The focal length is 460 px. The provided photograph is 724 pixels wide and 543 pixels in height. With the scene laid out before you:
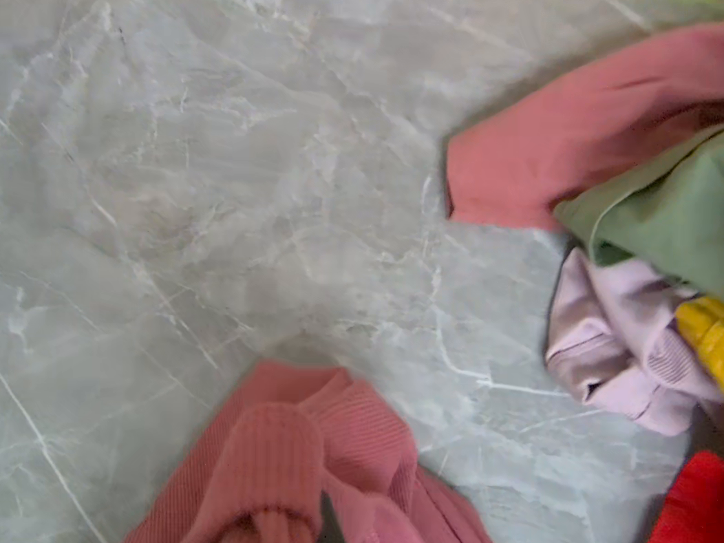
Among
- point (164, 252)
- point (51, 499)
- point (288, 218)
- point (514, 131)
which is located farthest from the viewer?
point (514, 131)

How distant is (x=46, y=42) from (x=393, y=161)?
0.850 feet

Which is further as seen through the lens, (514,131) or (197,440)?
(514,131)

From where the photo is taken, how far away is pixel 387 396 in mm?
271

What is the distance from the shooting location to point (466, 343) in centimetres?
28.9

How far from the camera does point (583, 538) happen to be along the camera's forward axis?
0.883 feet

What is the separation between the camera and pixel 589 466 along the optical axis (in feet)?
0.92

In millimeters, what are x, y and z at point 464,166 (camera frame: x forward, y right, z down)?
(312, 64, -64)

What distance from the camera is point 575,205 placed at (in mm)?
298

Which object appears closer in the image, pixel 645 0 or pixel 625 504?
pixel 625 504

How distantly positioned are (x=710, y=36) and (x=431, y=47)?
0.18 meters

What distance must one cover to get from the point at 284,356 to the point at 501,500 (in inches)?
5.40

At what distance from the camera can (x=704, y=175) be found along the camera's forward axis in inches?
10.50

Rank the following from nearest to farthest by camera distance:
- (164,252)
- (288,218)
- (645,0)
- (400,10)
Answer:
(164,252)
(288,218)
(400,10)
(645,0)

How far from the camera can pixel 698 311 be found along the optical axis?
0.27 m

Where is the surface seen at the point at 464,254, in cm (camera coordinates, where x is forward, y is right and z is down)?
(30.6, 6.2, -1.0)

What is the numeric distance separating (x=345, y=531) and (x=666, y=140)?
318 mm

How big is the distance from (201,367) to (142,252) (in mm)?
76

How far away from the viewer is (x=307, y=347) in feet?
0.89

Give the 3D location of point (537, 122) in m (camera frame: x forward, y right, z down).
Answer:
(0.316, 0.110, -0.091)

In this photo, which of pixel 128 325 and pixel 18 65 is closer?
pixel 128 325

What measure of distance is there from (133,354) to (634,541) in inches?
11.37

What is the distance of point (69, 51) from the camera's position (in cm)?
29.8
